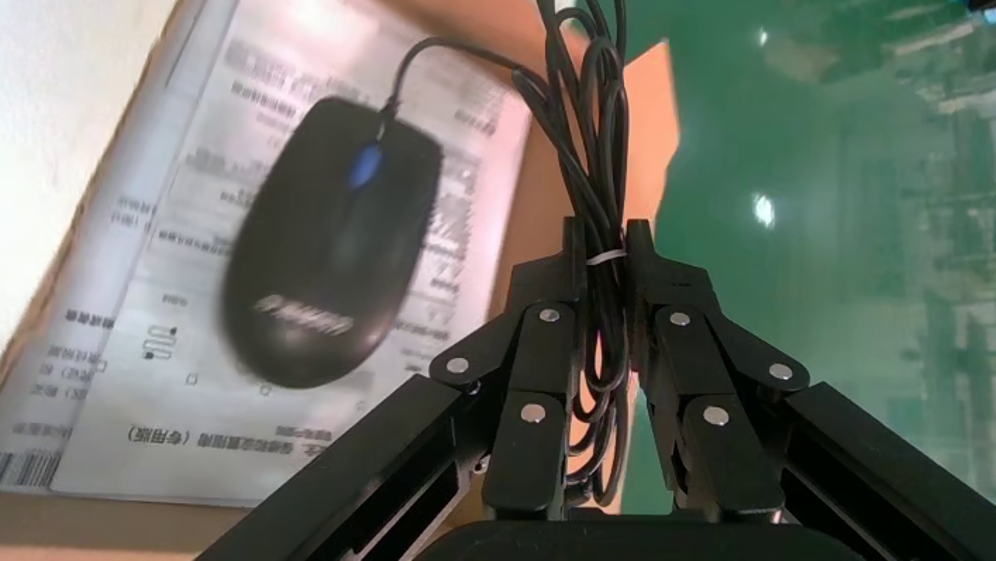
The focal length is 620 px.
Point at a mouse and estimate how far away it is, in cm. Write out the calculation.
Position in the image: (333, 230)
Edges: (270, 382), (385, 119)
Size in the image = √((385 - 270)² + (382 - 119)²) = 287 px
Actual size ≈ 11.5 cm
Distance from the camera = focal length × actual size / size in the image = 620 × 11.5 / 287 = 24.8 cm
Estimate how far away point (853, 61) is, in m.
2.243
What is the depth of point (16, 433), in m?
0.179
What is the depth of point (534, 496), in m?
0.076
